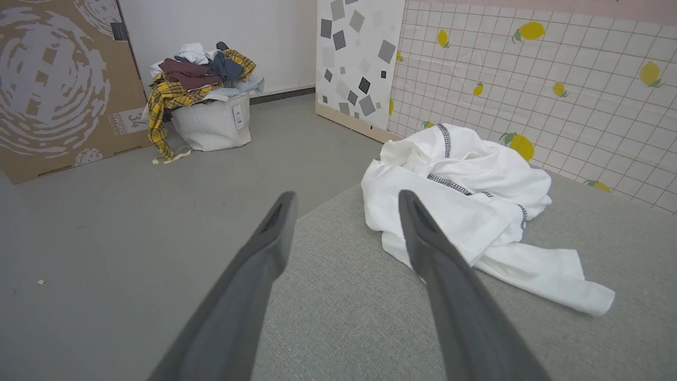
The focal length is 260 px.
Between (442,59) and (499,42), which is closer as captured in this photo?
(499,42)

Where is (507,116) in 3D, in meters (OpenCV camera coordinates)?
(0.597, -0.225, 0.897)

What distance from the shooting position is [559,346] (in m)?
0.20

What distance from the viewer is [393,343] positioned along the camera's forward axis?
212 millimetres

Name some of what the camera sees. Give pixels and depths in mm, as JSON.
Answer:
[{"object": "cardboard panel", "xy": [58, 84], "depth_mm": 910}, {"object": "white laundry bag", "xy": [212, 119], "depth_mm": 1128}, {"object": "garment", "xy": [471, 201], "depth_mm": 254}]

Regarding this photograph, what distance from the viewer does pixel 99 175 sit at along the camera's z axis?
3.443 ft

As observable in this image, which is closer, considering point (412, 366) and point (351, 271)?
point (412, 366)

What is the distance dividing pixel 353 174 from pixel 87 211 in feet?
3.21

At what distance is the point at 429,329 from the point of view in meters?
0.22

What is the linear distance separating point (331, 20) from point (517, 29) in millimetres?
842

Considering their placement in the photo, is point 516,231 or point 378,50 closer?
point 516,231

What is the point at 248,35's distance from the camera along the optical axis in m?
1.54

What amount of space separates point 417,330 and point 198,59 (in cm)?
116.4

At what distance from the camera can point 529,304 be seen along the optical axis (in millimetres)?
227

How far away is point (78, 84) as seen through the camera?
3.117 ft

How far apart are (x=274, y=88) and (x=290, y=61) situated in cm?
21.9

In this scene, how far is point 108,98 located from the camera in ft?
3.43

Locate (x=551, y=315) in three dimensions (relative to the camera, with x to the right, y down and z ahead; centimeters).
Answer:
(18.8, 11.8, 21.8)
